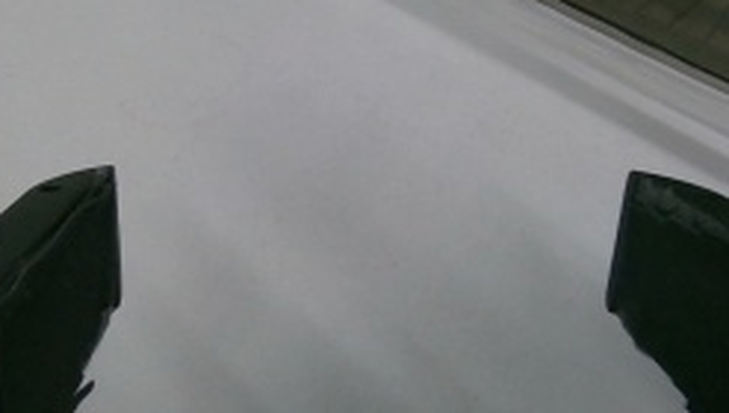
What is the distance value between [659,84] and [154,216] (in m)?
0.141

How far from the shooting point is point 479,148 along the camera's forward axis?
0.549 feet

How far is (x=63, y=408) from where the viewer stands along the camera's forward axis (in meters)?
0.074

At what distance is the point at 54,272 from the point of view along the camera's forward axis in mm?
70

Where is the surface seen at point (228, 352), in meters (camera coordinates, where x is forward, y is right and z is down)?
(0.134, -0.028, 0.030)

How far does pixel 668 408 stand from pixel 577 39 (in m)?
0.106

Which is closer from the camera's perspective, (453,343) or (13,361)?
(13,361)

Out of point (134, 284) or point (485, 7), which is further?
point (485, 7)

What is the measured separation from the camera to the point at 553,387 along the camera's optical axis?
0.133 metres

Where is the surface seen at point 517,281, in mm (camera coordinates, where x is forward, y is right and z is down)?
(146, 33, 16)

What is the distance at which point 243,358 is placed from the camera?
0.133m

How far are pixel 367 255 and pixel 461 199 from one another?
2.8 centimetres

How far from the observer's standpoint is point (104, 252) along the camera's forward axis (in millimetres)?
85

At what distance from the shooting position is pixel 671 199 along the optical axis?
0.283ft

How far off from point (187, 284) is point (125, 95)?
0.064 meters

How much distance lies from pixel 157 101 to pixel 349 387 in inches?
3.72

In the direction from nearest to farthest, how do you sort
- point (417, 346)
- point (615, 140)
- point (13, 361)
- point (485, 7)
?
point (13, 361), point (417, 346), point (615, 140), point (485, 7)

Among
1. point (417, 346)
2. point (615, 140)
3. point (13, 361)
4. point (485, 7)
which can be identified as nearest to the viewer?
point (13, 361)

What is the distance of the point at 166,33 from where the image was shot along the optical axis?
7.45 inches

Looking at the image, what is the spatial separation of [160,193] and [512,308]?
0.086 meters

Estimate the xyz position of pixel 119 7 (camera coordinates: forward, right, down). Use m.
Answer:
(0.196, -0.079, -0.064)

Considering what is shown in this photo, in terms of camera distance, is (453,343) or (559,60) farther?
(559,60)

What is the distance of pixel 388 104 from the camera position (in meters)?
0.175
